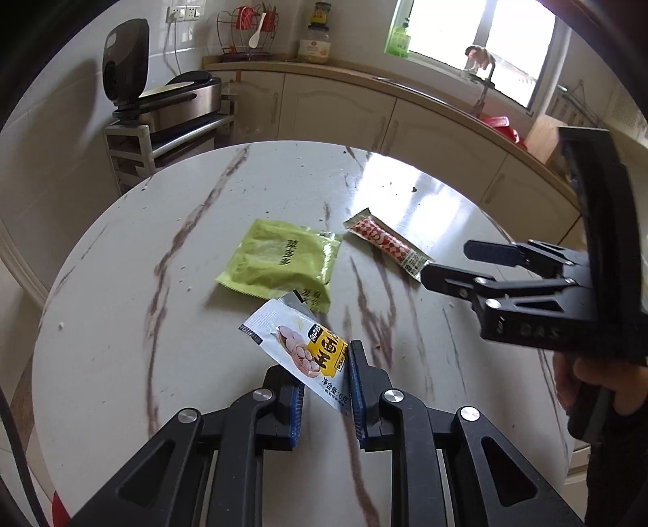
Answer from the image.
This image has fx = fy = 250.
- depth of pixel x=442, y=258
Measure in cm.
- 22.3cm
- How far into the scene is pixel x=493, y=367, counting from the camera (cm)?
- 15.7cm
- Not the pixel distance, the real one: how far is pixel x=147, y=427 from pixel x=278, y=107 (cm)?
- 99.6cm
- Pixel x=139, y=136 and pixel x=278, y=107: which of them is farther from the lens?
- pixel x=278, y=107
